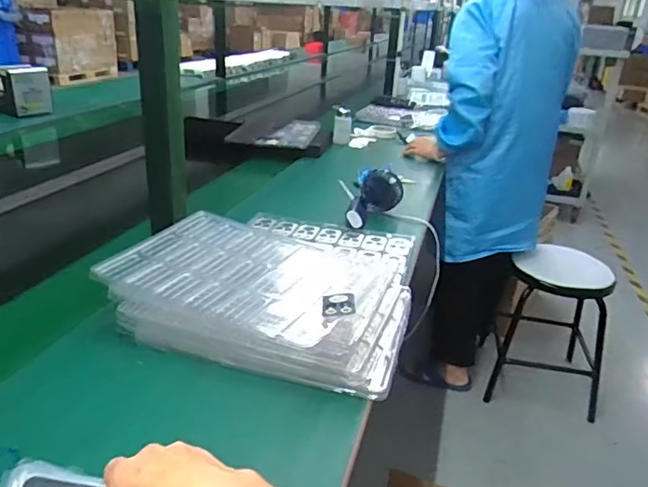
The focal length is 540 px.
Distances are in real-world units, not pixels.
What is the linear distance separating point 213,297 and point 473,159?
3.235 feet

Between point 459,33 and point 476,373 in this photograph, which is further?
point 476,373

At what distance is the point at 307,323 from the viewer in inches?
23.77

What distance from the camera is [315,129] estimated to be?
5.330ft

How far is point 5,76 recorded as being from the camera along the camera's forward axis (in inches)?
66.58

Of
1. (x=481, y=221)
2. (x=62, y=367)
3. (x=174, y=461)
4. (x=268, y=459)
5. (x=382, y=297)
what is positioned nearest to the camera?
(x=174, y=461)

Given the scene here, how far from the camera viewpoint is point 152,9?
27.11 inches

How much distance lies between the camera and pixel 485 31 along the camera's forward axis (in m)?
1.281

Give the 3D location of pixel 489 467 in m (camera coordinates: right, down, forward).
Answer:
(0.566, 0.765, 1.838)

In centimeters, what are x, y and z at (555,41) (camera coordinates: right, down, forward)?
(59.1, -51.6, 137.5)

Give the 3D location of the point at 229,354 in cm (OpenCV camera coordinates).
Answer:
(-10.9, 12.8, 62.1)

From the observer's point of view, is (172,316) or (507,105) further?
(507,105)

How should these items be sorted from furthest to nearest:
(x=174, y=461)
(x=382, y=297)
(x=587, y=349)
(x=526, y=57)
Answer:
(x=587, y=349)
(x=526, y=57)
(x=382, y=297)
(x=174, y=461)

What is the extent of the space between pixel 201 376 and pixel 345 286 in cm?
21.8

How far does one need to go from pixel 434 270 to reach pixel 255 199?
0.517 metres

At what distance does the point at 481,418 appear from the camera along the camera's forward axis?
184.7 cm

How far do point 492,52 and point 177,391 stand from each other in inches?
42.85

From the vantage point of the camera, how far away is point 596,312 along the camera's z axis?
1.571 meters

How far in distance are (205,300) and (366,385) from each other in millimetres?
210

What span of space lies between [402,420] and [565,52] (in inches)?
45.10

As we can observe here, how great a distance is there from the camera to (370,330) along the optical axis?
658mm

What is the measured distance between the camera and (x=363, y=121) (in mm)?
1893

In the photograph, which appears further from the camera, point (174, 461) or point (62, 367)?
point (62, 367)
